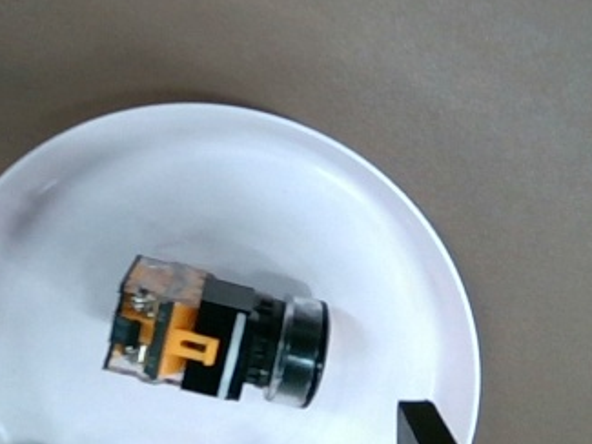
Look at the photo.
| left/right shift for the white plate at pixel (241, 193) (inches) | 0.5 right |
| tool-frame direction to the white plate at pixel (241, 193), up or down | up |
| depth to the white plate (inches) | 9.3 |
